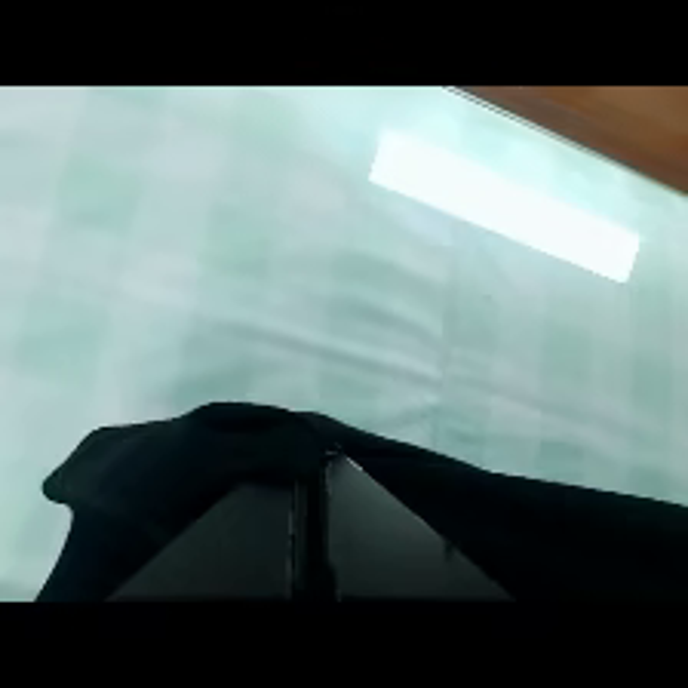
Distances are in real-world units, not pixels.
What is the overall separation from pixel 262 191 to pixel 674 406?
12.60 inches

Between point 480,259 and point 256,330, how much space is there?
0.164 metres

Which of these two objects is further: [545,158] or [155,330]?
[545,158]

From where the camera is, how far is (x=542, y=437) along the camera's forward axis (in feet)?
1.510

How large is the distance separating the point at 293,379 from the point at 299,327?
30 millimetres

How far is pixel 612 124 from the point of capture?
0.555 m

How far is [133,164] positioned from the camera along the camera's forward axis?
397 mm

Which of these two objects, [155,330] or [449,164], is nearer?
[155,330]

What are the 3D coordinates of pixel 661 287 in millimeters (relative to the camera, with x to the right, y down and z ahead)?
(248, -50, 536)

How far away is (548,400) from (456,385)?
0.069 meters

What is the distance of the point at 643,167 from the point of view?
0.559 metres

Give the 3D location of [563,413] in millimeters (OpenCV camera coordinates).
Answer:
(155, 37, 472)

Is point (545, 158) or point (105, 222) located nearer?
point (105, 222)

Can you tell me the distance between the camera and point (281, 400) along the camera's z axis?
1.302ft

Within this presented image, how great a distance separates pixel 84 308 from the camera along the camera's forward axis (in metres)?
0.366

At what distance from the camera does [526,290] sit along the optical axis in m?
0.483

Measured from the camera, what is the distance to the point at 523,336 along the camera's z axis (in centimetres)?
47.4

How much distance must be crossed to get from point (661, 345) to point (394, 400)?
0.224 meters

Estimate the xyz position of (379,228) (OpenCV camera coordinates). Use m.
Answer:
(0.036, -0.078, 0.450)

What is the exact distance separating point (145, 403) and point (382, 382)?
0.135m

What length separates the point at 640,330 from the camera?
0.517m
